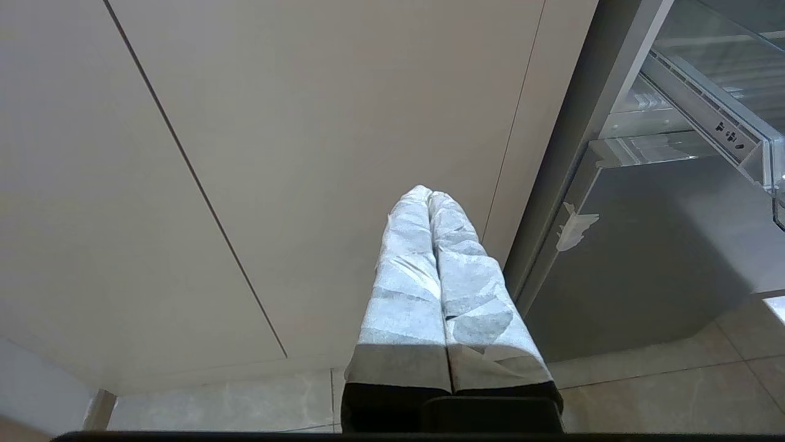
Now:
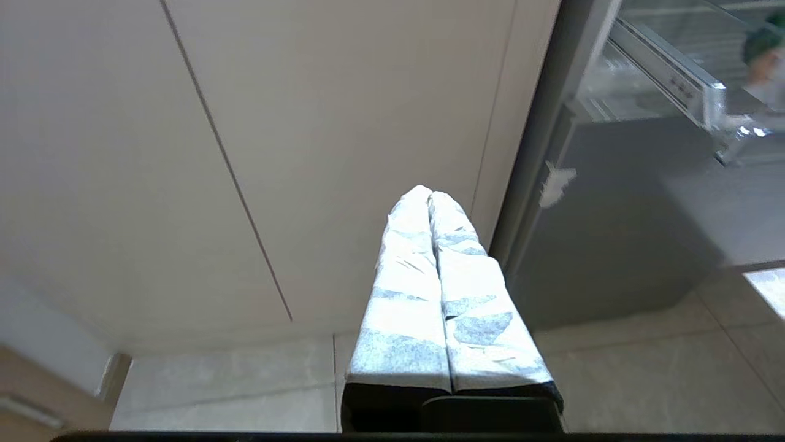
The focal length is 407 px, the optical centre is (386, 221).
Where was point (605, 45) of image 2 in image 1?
[635, 80]
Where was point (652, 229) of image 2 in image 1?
[676, 267]
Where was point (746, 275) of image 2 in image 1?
[767, 301]
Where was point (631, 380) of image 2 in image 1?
[648, 419]
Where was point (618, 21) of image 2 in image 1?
[651, 53]
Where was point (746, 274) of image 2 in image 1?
[767, 300]
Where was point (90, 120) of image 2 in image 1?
[51, 168]
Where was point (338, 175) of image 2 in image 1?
[335, 217]
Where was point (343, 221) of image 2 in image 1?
[340, 262]
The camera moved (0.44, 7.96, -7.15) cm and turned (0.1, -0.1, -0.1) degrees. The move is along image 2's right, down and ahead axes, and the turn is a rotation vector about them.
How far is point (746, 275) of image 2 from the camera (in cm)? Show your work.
In image 1: (767, 301)
Lens distortion: small
With the camera's turn undone = (767, 301) rotated by (-0.1, 0.1, 0.1) degrees = (768, 303)
Shift in y = 303 - 275 = 28 px
Pixels from centre = 303 - 221 = 82 px
Depth = (focal length × move down - pixels from centre × move ahead) / shift = (407 × 7.96 - 82 × (-7.15)) / 28 = (3239.72 - (-586.3)) / 28 = 3826.02 / 28 = 136.6 cm
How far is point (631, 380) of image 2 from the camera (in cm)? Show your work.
In image 1: (648, 419)
Lens distortion: small
With the camera's turn undone = (648, 419) rotated by (-0.1, 0.1, 0.1) degrees = (649, 421)
Shift in y = 421 - 380 = 41 px
Pixels from centre = 421 - 221 = 200 px
Depth = (focal length × move down - pixels from centre × move ahead) / shift = (407 × 7.96 - 200 × (-7.15)) / 41 = (3239.72 - (-1430)) / 41 = 4669.72 / 41 = 113.9 cm
